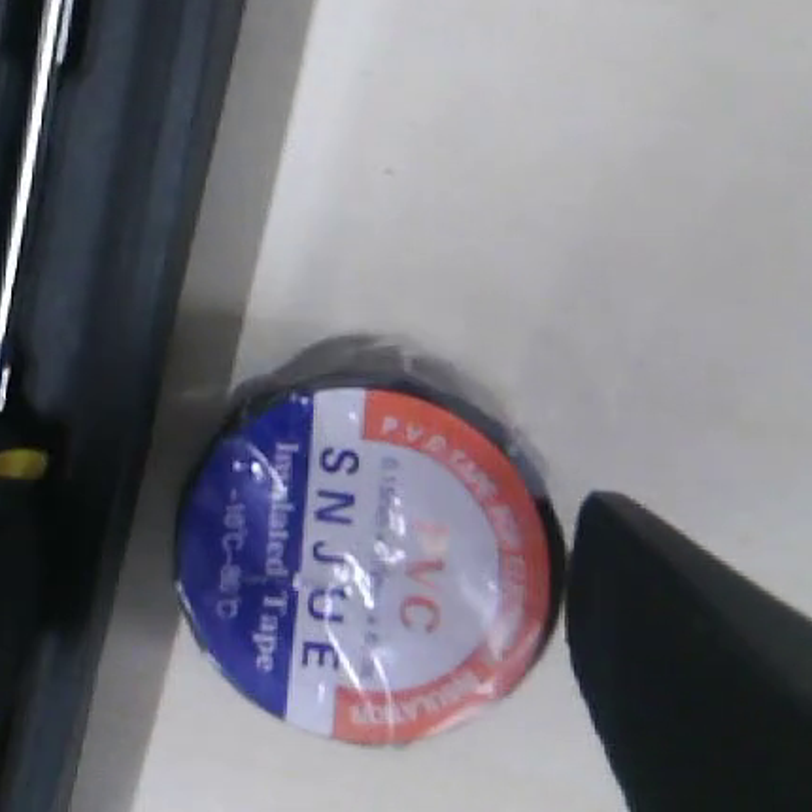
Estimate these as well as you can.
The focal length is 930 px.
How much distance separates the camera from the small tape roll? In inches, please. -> 4.6 inches
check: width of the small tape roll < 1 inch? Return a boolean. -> False
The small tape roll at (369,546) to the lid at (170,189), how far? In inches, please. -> 2.0 inches
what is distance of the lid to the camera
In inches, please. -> 4.2 inches
